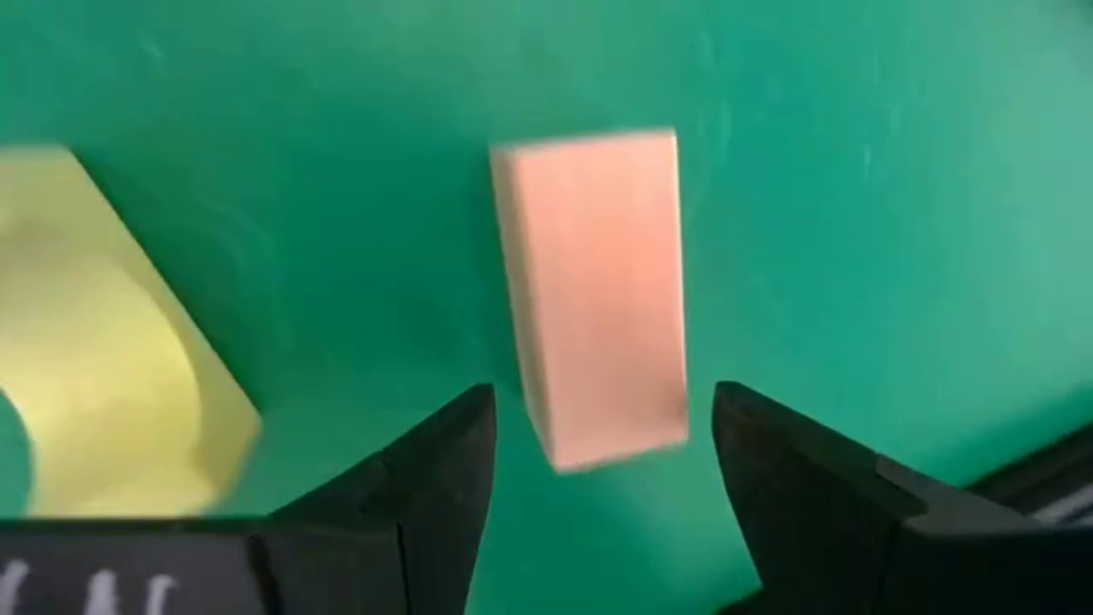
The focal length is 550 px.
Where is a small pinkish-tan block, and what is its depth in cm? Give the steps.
Pixel: (595, 292)
Endpoints: (581, 138), (616, 460)
Apparent size = √((616 - 581)² + (460 - 138)²) = 324 px
Physical size ≈ 5.3 cm
Depth = focal length · physical size / apparent size = 550 · 5.3 / 324 = 9.0 cm
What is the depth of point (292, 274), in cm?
10.0
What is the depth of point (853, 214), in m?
0.127
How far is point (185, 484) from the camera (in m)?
0.085
